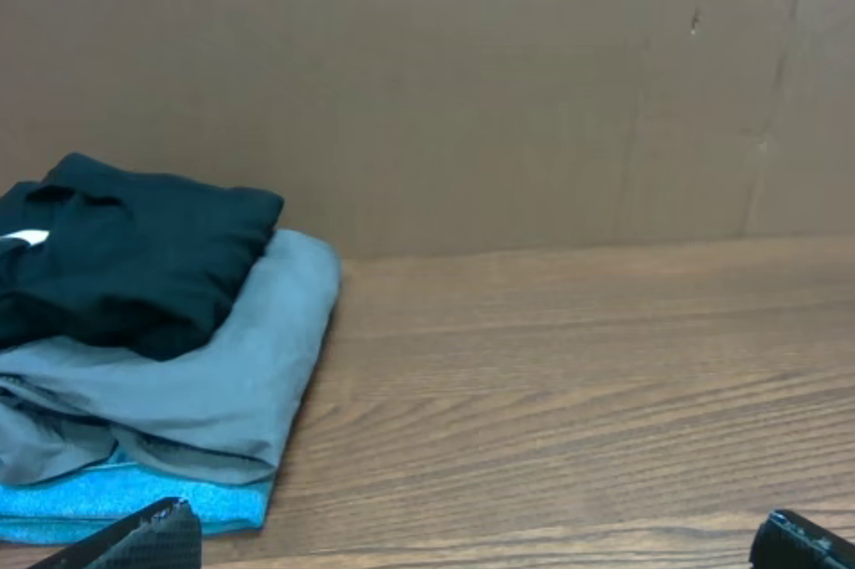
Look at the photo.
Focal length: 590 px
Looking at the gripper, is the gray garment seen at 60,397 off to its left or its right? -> left
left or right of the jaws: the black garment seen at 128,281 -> left
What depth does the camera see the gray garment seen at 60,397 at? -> 29.3 cm
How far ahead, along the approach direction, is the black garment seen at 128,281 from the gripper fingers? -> 23.1 cm
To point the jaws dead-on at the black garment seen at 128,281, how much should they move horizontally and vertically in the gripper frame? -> 19.7 cm to the left and 4.9 cm down
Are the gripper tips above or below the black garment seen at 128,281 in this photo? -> below
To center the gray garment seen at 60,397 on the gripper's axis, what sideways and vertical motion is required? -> 21.3 cm to the left and 8.9 cm down
